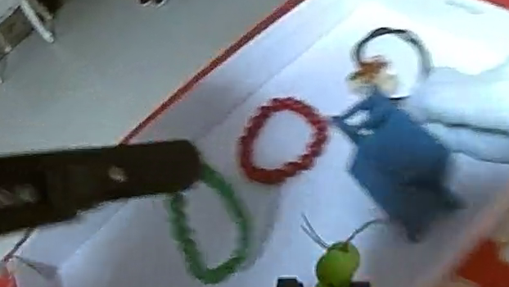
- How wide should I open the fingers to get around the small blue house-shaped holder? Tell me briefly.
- Approximately 7.2cm.
